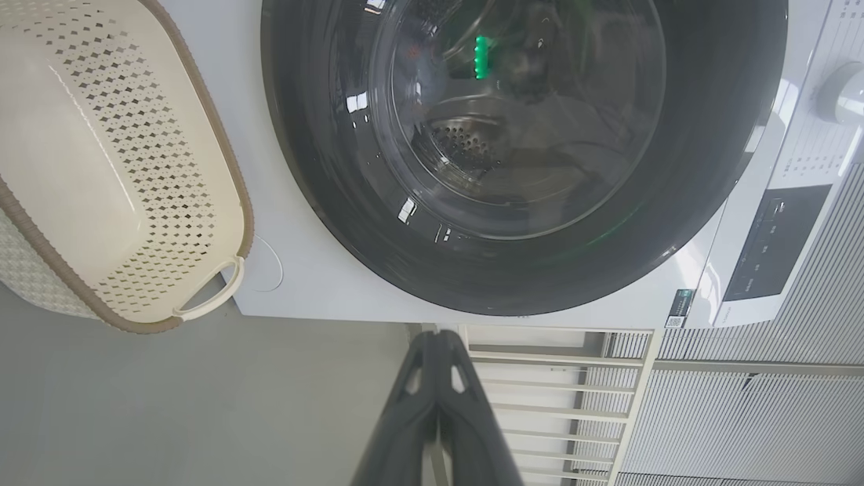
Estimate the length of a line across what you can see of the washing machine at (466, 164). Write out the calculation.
Physical size ≈ 64.6 cm
Edge pixels: (239, 164), (849, 164)
Apparent size = 849 − 239 = 610 px
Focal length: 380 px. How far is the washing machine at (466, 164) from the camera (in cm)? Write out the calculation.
Distance from the camera = focal length × physical size ÷ apparent size = 380 × 64.6 ÷ 610 = 40.2 cm
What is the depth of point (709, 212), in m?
0.358
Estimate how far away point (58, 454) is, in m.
0.348
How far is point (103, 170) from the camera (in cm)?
39.8
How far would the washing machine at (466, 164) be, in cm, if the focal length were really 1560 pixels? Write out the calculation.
Distance from the camera = focal length × physical size ÷ apparent size = 1560 × 64.6 ÷ 610 = 165.2 cm
